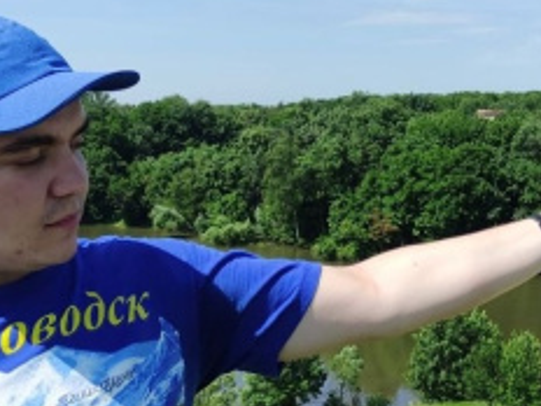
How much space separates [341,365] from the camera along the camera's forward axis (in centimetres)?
2759

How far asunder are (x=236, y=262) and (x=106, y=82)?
0.52 meters

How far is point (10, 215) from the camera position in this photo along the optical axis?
1.70 metres

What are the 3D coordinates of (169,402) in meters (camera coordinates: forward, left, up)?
(1.85, 0.19, -0.37)

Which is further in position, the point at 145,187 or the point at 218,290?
the point at 145,187

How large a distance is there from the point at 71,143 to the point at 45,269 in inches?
9.3

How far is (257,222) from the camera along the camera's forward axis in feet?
201

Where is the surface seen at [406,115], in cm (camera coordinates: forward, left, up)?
(6599, -920, 588)

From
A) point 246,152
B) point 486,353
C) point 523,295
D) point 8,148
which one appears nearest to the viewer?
point 8,148

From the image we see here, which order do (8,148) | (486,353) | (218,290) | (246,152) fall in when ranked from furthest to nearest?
(246,152)
(486,353)
(218,290)
(8,148)

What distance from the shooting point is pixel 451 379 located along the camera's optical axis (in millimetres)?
27052

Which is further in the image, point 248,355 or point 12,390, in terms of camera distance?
point 248,355

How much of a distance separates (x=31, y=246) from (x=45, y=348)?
18 cm

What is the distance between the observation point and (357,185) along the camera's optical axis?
5972cm

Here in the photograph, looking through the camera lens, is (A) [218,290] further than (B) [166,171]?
No

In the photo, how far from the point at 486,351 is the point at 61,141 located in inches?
993

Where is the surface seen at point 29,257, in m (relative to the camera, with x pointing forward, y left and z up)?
(1.74, 0.42, -0.09)

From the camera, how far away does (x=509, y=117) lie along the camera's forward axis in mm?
60140

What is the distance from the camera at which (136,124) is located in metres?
75.5

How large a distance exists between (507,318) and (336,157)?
73.1ft

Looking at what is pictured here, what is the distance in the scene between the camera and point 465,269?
2.19m

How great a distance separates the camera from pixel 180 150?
2933 inches

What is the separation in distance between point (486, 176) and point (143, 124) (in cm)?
3134
